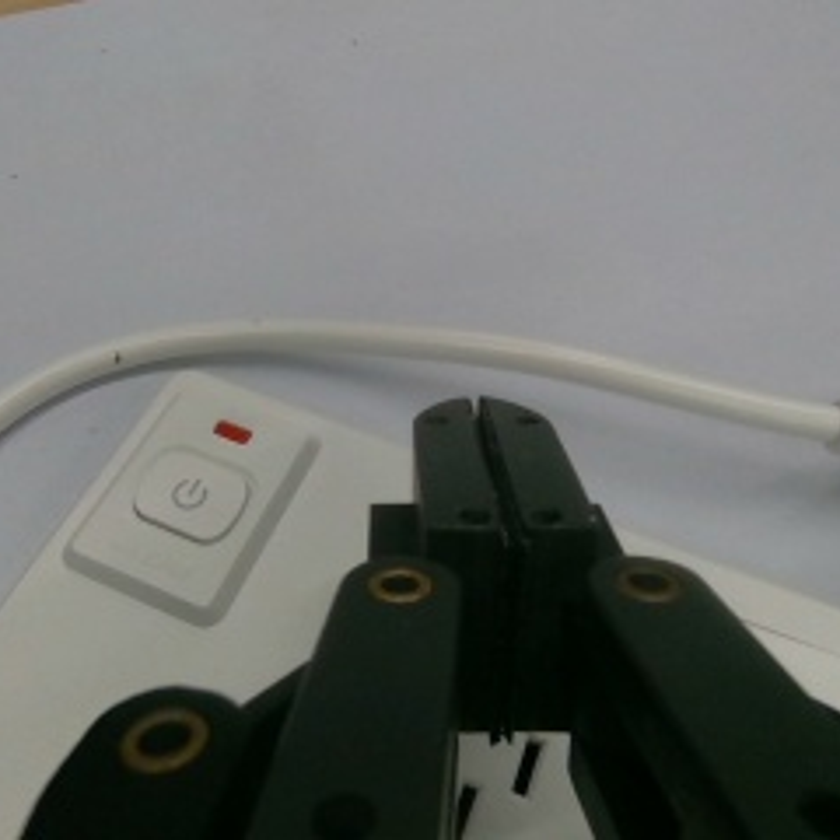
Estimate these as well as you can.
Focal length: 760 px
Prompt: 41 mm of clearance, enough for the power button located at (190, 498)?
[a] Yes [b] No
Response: [a]

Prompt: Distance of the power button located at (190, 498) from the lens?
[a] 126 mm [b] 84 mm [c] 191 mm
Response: [a]

